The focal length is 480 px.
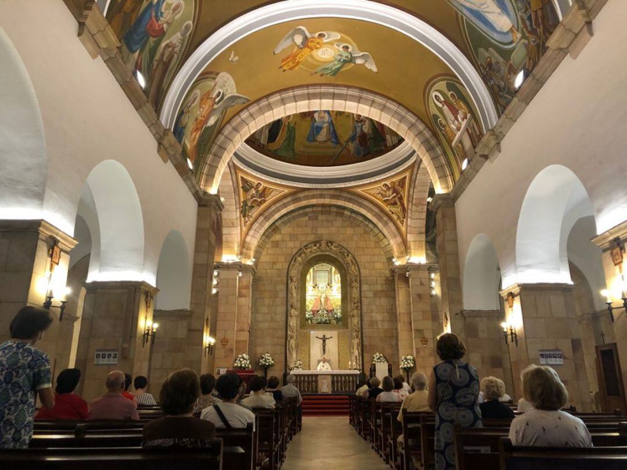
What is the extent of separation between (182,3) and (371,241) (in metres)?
13.8

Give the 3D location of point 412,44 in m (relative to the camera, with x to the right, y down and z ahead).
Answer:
(2.11, -4.04, 10.26)

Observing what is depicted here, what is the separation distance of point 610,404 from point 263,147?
539 inches

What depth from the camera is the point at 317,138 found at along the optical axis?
18.7 metres

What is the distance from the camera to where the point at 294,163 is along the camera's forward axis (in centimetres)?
1891

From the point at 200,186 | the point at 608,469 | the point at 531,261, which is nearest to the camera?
the point at 608,469

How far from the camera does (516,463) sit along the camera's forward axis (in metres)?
2.28

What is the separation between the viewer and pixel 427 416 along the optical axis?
14.4 feet

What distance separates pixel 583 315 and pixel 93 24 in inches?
515

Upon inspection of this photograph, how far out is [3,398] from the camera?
2.78 metres

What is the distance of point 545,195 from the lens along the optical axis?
7.90 meters

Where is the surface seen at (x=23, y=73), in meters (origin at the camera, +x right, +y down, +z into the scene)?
(-2.92, -1.63, 4.86)

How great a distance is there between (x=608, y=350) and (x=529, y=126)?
403cm

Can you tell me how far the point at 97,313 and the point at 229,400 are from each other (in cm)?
502

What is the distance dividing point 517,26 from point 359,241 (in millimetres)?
13578

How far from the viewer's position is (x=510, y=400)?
697 cm

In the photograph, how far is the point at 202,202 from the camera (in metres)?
11.7

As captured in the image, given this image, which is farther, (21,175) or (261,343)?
(261,343)

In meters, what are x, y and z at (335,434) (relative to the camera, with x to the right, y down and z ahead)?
(0.46, 4.20, 10.16)

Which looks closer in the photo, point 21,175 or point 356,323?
point 21,175

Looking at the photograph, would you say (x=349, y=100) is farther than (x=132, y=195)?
Yes

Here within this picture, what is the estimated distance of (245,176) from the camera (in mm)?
17641

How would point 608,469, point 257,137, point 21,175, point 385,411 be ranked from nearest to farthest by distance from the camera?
1. point 608,469
2. point 21,175
3. point 385,411
4. point 257,137
